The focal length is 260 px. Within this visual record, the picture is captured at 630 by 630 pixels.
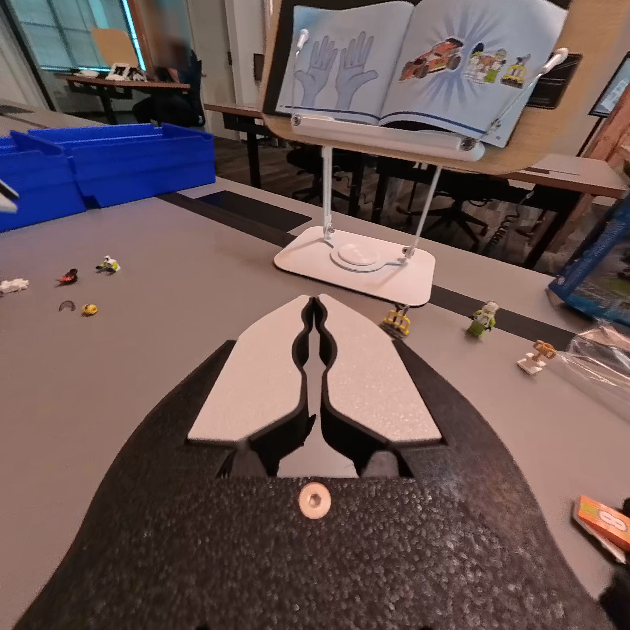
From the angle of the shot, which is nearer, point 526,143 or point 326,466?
point 326,466

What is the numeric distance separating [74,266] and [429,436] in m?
0.468

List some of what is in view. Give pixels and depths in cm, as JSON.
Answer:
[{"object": "grey table", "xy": [170, 358], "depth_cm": 25.2}, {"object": "book stand", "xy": [354, 269], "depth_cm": 38.1}]

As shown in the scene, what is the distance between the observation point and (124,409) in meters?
0.211

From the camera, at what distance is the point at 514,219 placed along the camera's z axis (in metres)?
2.616

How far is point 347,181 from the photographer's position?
306.9 centimetres

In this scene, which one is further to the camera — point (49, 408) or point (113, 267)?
point (113, 267)

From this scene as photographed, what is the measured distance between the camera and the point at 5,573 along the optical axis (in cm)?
14.0

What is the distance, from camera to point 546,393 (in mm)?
248

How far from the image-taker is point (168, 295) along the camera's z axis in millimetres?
323

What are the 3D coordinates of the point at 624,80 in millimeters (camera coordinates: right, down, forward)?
(1943, -1467, 1657)

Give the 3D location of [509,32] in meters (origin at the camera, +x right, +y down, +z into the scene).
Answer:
(0.162, -0.235, 0.221)

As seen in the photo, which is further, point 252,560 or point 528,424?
point 528,424

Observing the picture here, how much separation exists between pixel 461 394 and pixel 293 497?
53mm

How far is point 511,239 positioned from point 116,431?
2851 millimetres

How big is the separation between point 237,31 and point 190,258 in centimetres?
531.0

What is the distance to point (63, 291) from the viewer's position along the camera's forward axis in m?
0.315

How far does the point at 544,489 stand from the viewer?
0.613ft
